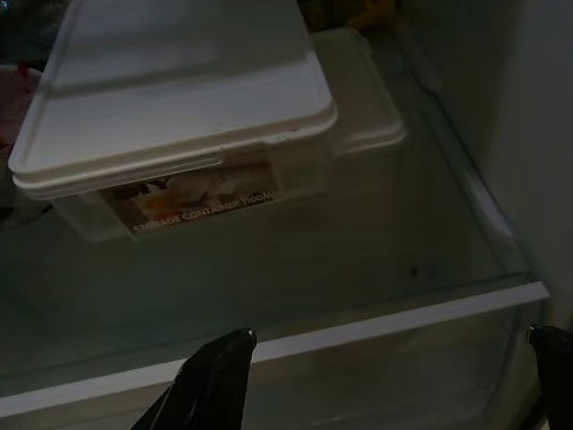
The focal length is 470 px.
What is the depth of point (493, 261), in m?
0.293
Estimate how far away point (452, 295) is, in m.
0.248
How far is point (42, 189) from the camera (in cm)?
20.9
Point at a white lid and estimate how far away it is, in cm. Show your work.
Pixel: (166, 77)
Edges: (32, 104), (310, 44)
Apparent size = √((310 - 32)² + (104 - 44)²) = 284 px
Real size ≈ 14.6 cm
Distance = focal length × real size / apparent size = 470 × 14.6 / 284 = 24.2 cm
